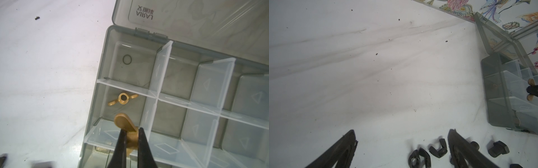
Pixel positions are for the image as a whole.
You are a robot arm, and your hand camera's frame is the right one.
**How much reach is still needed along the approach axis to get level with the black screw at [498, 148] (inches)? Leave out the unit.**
2.6

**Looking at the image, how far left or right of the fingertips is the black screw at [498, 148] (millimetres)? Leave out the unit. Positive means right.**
+223

